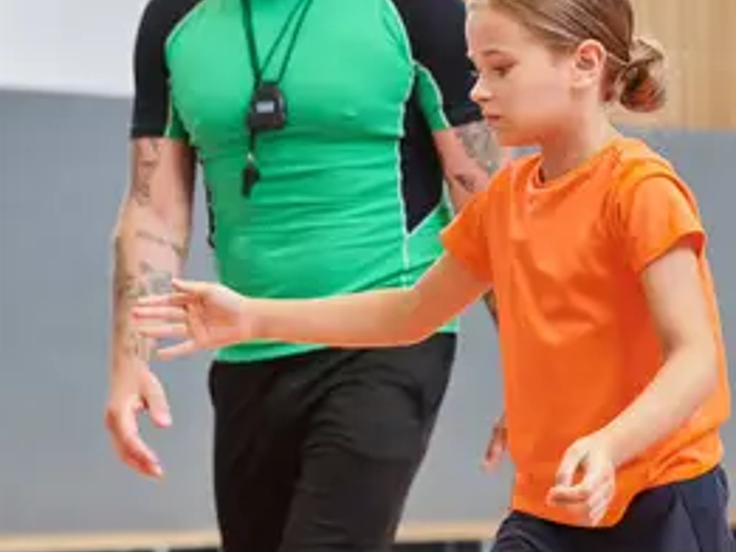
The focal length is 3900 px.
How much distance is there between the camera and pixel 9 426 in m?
19.2

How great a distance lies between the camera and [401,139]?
668cm

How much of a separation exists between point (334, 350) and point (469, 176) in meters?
0.41

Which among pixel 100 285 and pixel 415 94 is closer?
pixel 415 94

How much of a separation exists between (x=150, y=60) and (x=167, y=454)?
1308 centimetres

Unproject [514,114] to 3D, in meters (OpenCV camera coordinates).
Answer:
(0.20, -0.22, 5.37)

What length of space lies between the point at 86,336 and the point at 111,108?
1161mm

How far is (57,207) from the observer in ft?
64.0

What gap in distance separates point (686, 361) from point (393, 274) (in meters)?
1.63

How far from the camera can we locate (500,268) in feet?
18.0

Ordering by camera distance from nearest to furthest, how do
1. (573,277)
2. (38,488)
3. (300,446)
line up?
(573,277)
(300,446)
(38,488)

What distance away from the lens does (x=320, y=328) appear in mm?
5888

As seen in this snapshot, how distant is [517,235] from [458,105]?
1267 millimetres

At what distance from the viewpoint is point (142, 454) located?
21.3 ft

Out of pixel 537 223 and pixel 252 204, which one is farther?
pixel 252 204

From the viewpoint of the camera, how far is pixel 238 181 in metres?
6.63

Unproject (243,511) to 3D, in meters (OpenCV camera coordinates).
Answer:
(-0.21, 0.40, 6.57)

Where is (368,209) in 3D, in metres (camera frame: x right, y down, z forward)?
(0.00, -0.11, 6.56)

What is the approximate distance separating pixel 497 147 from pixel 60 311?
13.0 m

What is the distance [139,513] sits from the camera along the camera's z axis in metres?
19.8

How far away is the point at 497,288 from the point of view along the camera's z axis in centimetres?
551

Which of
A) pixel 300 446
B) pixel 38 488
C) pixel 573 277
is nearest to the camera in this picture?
pixel 573 277

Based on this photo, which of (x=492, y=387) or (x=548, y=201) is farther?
(x=492, y=387)
